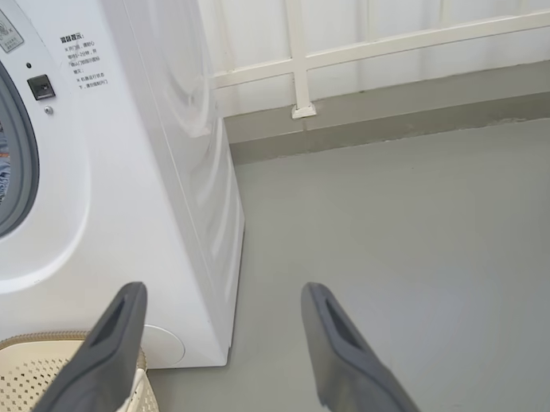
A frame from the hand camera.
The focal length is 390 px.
Which one is closer to the lens, the white railing at <419, 38> or point <106, 89>, in this image? Answer in a sentence.
Answer:
The nearer to the camera, of the white railing at <419, 38> and point <106, 89>, is point <106, 89>.
how far is point <543, 50> from the white railing at <419, 38> in real life
Answer in meters. Roughly is fine. Answer in a sentence.
Answer:
The white railing at <419, 38> and point <543, 50> are 0.36 meters apart.
closer to camera: point <457, 68> or point <140, 17>? Answer in a sentence.
Answer:
When point <457, 68> and point <140, 17> are compared by distance to the camera, the closer is point <140, 17>.
distance camera point <543, 50>
Answer in meters. Roughly is fine. Answer in a sentence.
Answer:
From the viewpoint of this photo, point <543, 50> is 1.16 meters away.
